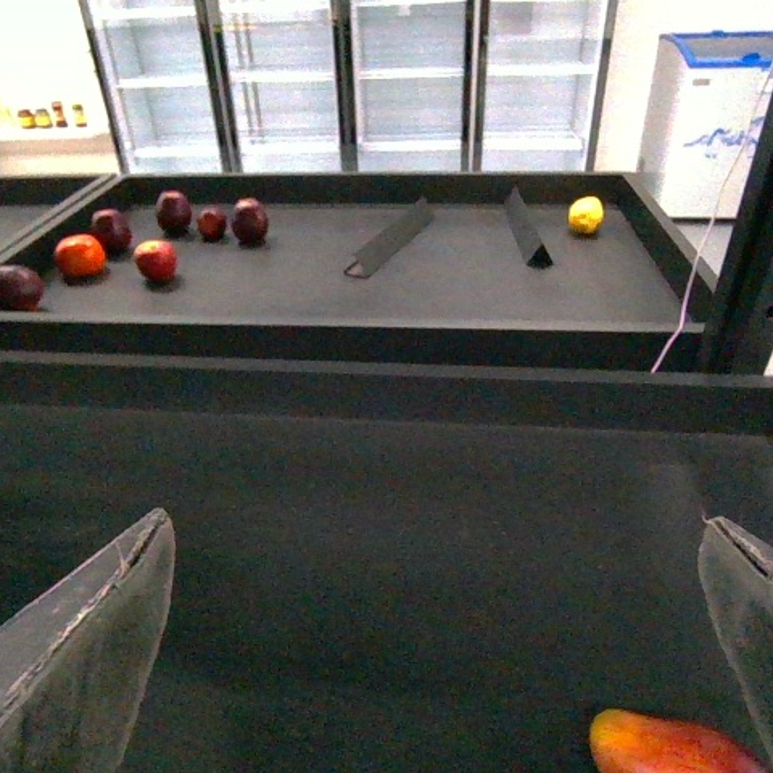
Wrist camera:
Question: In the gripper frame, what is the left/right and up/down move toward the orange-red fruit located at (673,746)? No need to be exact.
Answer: Slide 19 centimetres right and 35 centimetres down.

